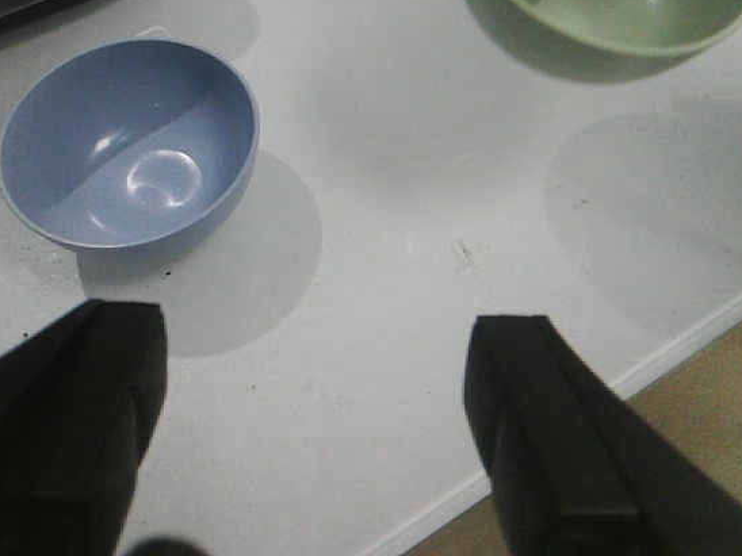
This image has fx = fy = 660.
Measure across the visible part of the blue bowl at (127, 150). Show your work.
True span ≈ 13.4 cm
Edges: (0, 144), (256, 144)
Span in pixels = 256 - 0 = 256 px
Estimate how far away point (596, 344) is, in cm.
33.4
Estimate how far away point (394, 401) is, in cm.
32.5
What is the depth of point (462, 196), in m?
0.381
